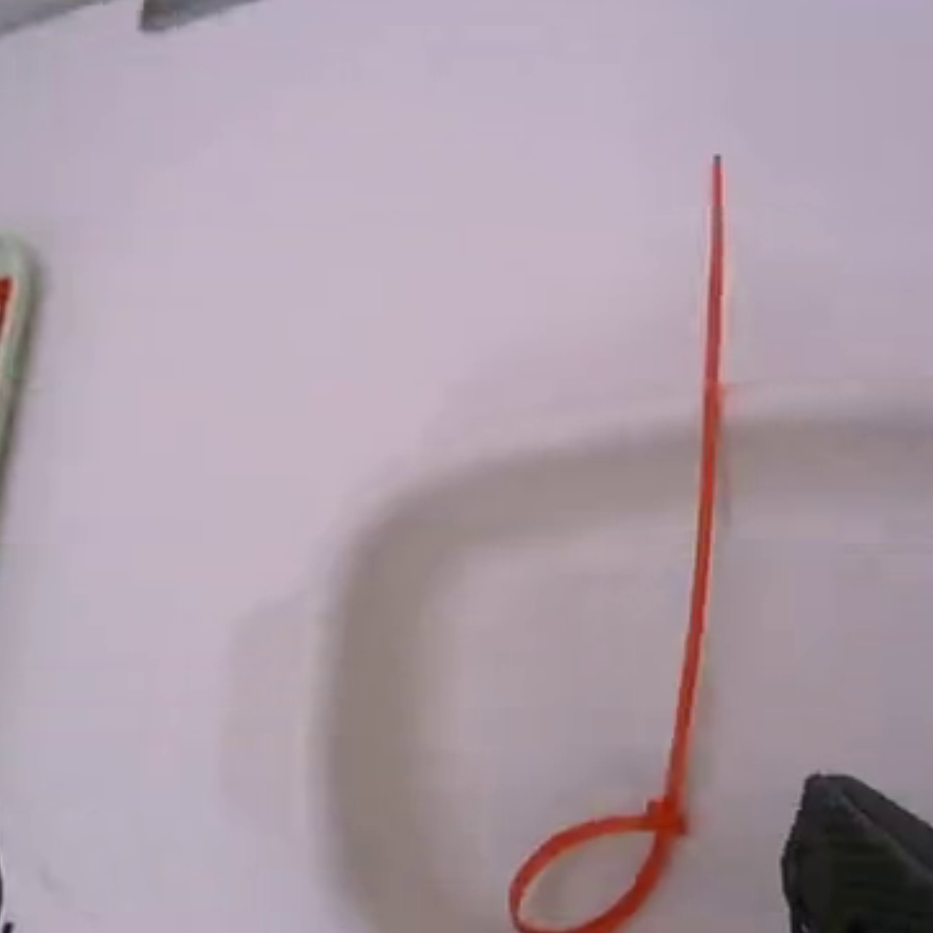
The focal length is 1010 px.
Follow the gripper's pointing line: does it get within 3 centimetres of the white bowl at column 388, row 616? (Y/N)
N

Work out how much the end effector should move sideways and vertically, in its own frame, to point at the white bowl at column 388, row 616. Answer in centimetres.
left: 0.3 centimetres; down: 8.1 centimetres

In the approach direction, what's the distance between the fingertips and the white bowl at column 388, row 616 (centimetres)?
15.9 centimetres

